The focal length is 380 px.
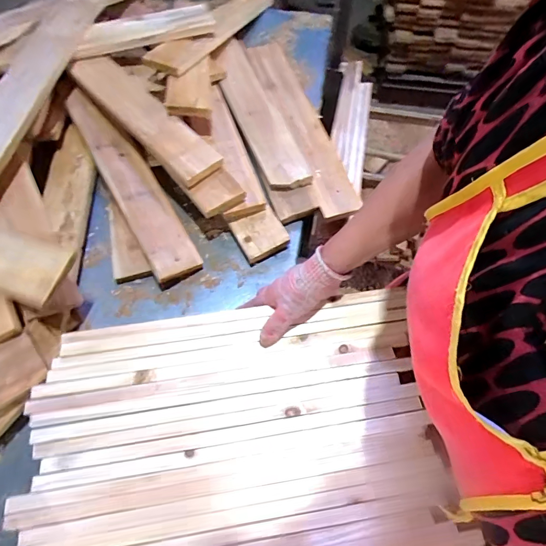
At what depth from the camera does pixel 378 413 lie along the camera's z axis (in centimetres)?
47.2

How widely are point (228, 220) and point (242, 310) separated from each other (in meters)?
0.214

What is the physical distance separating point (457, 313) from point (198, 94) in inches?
29.25

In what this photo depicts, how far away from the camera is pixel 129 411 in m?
0.475

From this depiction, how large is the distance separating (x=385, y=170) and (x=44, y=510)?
1246 millimetres

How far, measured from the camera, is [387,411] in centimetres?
47.4

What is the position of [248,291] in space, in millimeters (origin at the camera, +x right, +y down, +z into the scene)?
(-41, 31, 639)

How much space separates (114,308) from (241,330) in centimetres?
24.3

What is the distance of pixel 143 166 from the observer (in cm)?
73.2

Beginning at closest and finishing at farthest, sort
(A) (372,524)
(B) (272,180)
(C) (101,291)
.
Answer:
(A) (372,524)
(C) (101,291)
(B) (272,180)

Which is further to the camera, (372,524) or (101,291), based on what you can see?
(101,291)

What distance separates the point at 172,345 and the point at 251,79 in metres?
0.644

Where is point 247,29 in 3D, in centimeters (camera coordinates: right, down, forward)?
(-6.6, -62.1, 95.9)

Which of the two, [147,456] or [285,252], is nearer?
[147,456]

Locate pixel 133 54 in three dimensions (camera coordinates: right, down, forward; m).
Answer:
(-0.310, -0.484, 0.836)

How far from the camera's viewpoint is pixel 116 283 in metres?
0.643

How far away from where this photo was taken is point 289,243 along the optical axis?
666mm

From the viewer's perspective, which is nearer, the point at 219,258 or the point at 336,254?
the point at 336,254

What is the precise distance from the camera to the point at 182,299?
0.636 metres

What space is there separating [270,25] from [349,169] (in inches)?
17.03

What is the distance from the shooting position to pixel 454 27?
1605 millimetres

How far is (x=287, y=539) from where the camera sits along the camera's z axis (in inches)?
16.42

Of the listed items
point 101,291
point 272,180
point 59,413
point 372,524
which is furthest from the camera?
point 272,180
